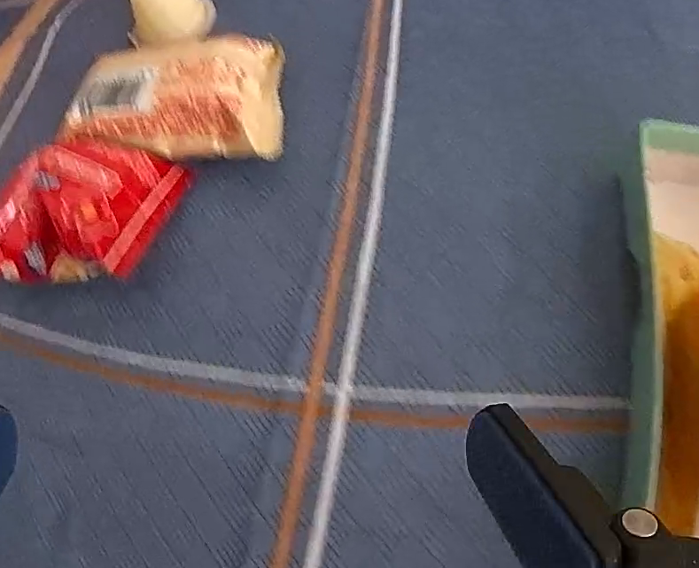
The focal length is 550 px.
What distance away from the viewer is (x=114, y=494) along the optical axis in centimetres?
16.2

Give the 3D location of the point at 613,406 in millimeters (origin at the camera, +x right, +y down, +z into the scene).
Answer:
(88, 40, 162)

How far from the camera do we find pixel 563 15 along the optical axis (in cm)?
23.1

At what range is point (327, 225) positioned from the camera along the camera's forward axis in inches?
7.82

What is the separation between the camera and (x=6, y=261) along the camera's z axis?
16.7cm

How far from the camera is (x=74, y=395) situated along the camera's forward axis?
178 millimetres

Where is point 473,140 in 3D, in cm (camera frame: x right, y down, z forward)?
(5.0, -5.5, 20.7)

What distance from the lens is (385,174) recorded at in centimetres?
20.5

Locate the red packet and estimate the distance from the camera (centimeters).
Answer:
[76,223], 16.0 centimeters

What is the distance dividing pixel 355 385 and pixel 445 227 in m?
0.07

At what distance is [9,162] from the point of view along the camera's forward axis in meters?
0.23

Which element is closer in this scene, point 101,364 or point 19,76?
point 101,364

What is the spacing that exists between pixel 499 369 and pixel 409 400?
0.101 feet

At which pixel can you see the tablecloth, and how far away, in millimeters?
[404, 170], 205 millimeters

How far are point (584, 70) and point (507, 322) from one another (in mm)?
124

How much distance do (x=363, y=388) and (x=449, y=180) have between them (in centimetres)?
8.4

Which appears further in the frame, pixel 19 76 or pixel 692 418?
pixel 19 76

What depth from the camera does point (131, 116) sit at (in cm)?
19.4

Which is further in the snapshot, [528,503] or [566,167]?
[566,167]
